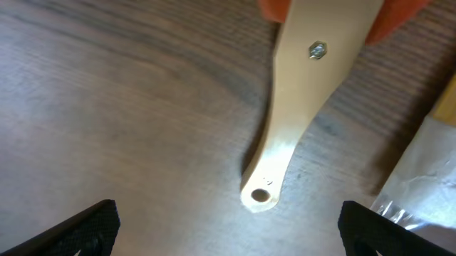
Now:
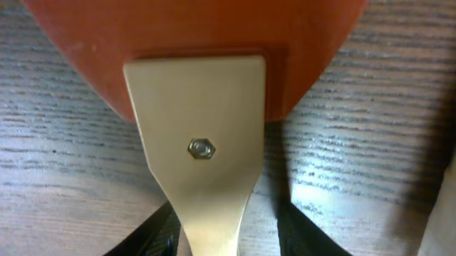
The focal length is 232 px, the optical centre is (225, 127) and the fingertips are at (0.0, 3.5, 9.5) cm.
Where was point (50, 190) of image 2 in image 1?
[144, 65]
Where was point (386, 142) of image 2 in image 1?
[397, 87]
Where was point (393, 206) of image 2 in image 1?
[383, 141]
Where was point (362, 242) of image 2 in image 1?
[353, 167]
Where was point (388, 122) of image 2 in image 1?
[403, 72]
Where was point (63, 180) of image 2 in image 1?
[160, 59]
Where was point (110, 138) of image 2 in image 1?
[217, 32]
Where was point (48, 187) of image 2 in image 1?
[144, 61]
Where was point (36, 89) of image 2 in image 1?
out of view
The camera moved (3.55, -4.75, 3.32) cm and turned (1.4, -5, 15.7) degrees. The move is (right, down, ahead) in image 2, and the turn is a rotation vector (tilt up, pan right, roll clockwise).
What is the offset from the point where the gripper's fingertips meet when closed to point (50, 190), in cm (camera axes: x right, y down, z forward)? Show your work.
In image 1: (144, 65)
Lens distortion: small
With the camera's turn undone = (144, 65) rotated by (-1.4, 5, -15.7) degrees = (154, 93)
Disparity in x = 154 - 50 = 104 px
Pixels from centre = 154 - 225 = -71 px
Depth = (focal length * move right - pixels from centre * move ahead) / disparity = (232 * 3.55 - (-71) * 3.32) / 104 = (823.6 - (-235.72)) / 104 = 1059.32 / 104 = 10.2 cm
Right of the camera = (x - centre x) * depth / focal length = (50 - 225) * 10.2 / 232 = -7.7 cm
Down from the camera = (y - centre y) * depth / focal length = (190 - 127) * 10.2 / 232 = 2.8 cm
Offset = (right, down, depth) - fingertips = (-7.7, 2.8, 10.2) - (0.0, 3.5, 9.5) = (-7.7, -0.7, 0.7) cm
Would closing now pinch that exact spot? no
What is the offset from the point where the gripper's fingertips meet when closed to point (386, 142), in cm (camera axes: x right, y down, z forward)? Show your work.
In image 1: (397, 87)
Lens distortion: small
With the camera's turn undone = (397, 87) rotated by (-1.4, 5, -15.7) degrees = (411, 39)
Disparity in y = 39 - 142 = -103 px
Pixels from centre = 39 - 127 = -88 px
Depth = (focal length * move down - pixels from centre * move ahead) / disparity = (232 * (-4.75) - (-88) * 3.32) / (-103) = (-1102 - (-292.16)) / (-103) = -809.84 / (-103) = 7.9 cm
Right of the camera = (x - centre x) * depth / focal length = (386 - 225) * 7.9 / 232 = 5.5 cm
Down from the camera = (y - centre y) * depth / focal length = (142 - 127) * 7.9 / 232 = 0.5 cm
Offset = (right, down, depth) - fingertips = (5.5, 0.5, 7.9) - (0.0, 3.5, 9.5) = (5.5, -3.0, -1.6) cm
Would closing now pinch that exact spot? no
